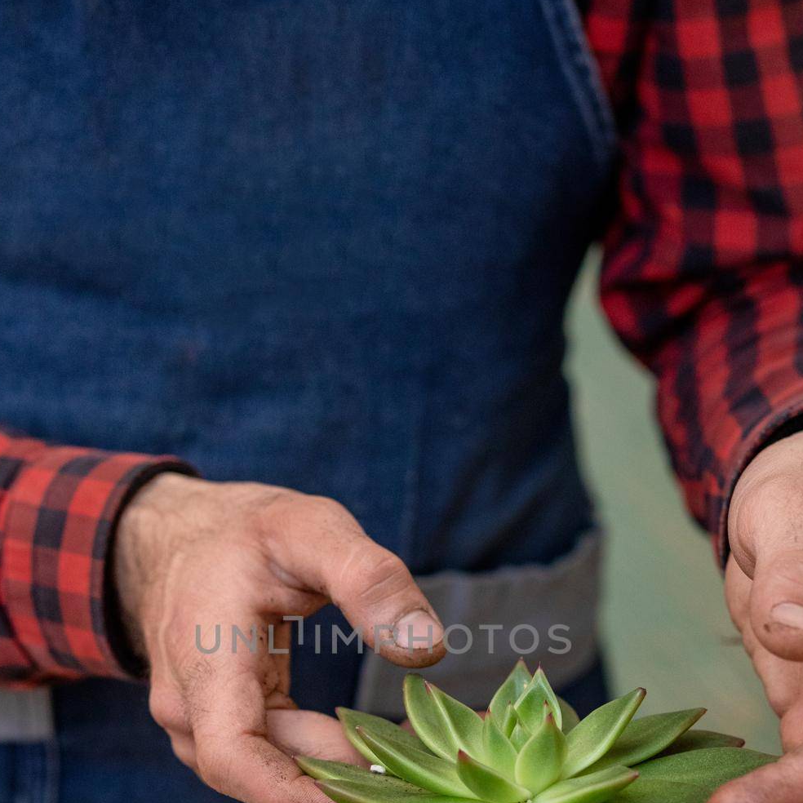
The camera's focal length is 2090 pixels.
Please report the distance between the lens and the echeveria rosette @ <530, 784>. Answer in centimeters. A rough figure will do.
62 cm.

